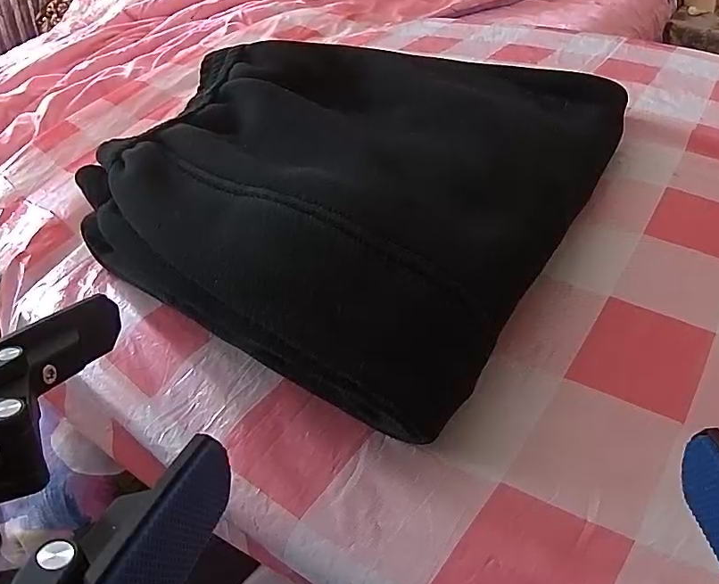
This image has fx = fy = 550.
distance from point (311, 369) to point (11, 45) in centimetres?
about 458.3 centimeters
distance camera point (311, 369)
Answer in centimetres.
about 22.0 centimeters
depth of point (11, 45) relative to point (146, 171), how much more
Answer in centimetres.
about 303.8 centimeters
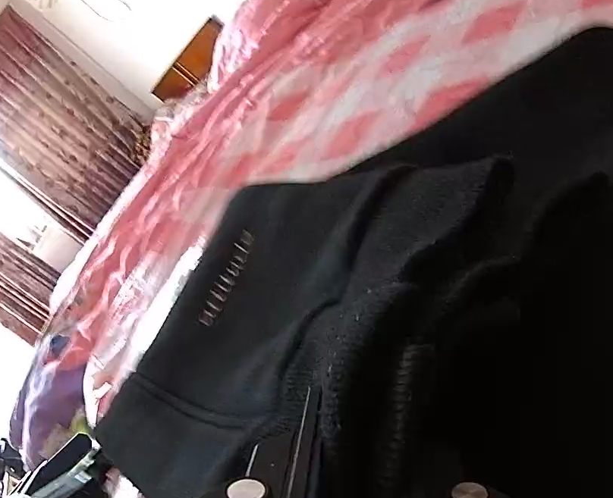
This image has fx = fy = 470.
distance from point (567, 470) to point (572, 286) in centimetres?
about 5.7 centimeters
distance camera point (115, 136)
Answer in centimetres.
about 419.8 centimeters
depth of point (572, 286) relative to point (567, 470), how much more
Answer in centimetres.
about 2.6 centimeters
